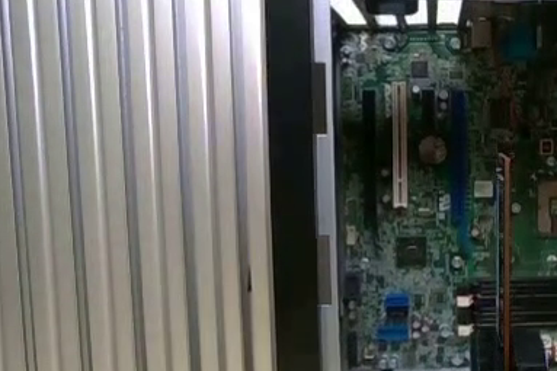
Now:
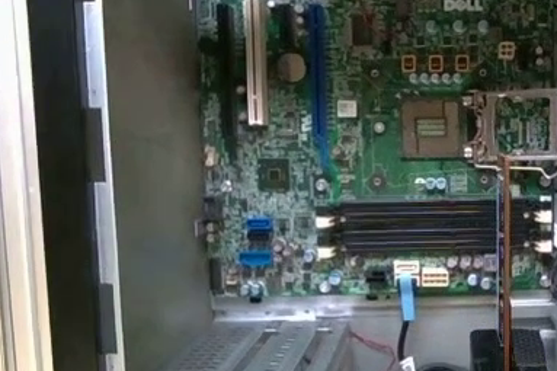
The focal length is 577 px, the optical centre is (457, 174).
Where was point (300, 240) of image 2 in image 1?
[435, 315]
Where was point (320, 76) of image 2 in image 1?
[461, 159]
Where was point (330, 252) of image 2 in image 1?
[469, 330]
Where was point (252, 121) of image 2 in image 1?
[397, 203]
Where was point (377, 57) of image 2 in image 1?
[513, 139]
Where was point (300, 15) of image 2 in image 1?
[444, 101]
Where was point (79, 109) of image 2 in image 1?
[311, 238]
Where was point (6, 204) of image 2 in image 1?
[145, 277]
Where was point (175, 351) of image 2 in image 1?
out of view
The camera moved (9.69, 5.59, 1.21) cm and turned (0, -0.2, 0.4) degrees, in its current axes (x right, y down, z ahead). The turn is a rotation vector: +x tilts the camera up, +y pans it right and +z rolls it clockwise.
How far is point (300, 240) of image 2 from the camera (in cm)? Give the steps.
In image 1: (435, 315)
Lens distortion: small
Without the rotation = (435, 315) rotated by (0, 0.2, -0.4) degrees = (438, 315)
Parallax in x = 438 - 300 = 138 px
Pixels from centre = 438 - 457 = -19 px
Depth = (focal length × move right - pixels from centre × move ahead) / parallax = (577 × 9.69 - (-19) × 1.21) / 138 = (5591.13 - (-22.99)) / 138 = 5614.12 / 138 = 40.7 cm
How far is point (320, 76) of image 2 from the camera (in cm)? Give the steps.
In image 1: (461, 159)
Lens distortion: small
Without the rotation = (461, 159) rotated by (0, 0.2, -0.4) degrees = (463, 159)
Parallax in x = 463 - 320 = 143 px
Pixels from centre = 463 - 457 = 6 px
Depth = (focal length × move right - pixels from centre × move ahead) / parallax = (577 × 9.69 - 6 × 1.21) / 143 = (5591.13 - 7.26) / 143 = 5583.87 / 143 = 39.0 cm
